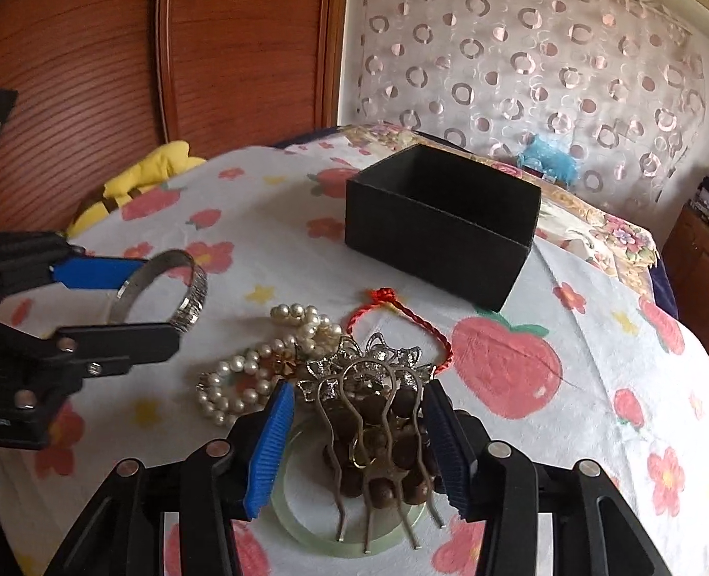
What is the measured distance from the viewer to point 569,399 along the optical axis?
154 millimetres

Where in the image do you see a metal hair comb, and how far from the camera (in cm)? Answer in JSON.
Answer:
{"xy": [388, 430], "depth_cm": 11.6}

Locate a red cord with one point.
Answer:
[411,318]

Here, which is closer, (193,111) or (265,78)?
(193,111)

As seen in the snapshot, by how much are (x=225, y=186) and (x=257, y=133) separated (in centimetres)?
83.1

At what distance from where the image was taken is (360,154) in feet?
3.49

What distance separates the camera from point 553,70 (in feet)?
4.08

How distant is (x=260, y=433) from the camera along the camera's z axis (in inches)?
3.23

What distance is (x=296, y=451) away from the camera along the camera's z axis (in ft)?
0.43

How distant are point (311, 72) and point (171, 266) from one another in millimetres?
1267

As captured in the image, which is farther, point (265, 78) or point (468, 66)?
point (468, 66)

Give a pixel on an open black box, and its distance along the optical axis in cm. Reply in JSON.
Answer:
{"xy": [437, 231], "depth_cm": 19.1}

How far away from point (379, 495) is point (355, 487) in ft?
0.04

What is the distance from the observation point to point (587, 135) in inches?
53.43

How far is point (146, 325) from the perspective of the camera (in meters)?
0.10

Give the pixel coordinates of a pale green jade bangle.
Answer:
[305,534]

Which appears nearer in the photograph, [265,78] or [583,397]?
[583,397]

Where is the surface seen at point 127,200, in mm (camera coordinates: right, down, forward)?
(-435, -176, 480)

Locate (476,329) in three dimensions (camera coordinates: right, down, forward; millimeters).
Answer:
(78, 26, 192)

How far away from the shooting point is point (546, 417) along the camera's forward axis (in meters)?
0.15

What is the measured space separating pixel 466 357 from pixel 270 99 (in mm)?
1137
